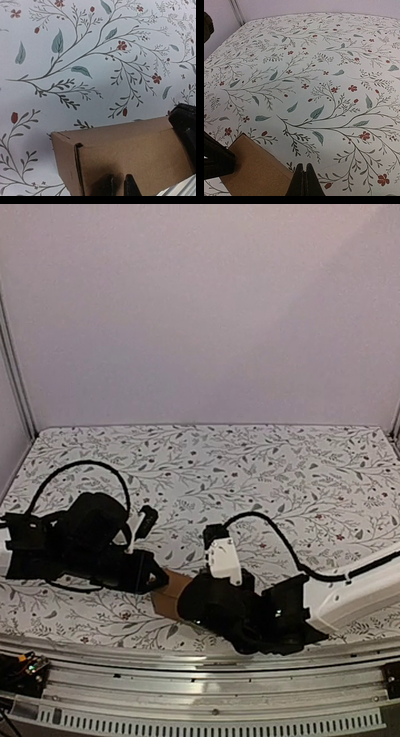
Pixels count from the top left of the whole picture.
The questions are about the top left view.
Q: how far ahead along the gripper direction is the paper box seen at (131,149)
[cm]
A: Around 1.8 cm
